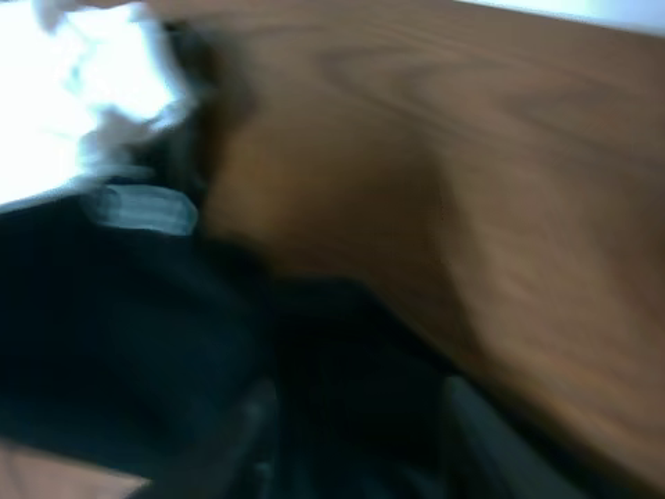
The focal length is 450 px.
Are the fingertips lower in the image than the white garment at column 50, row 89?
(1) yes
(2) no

1

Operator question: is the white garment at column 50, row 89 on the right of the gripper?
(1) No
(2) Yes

1

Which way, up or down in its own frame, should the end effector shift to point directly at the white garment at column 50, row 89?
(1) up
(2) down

1

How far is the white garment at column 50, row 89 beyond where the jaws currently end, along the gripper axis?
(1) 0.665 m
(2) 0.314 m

2

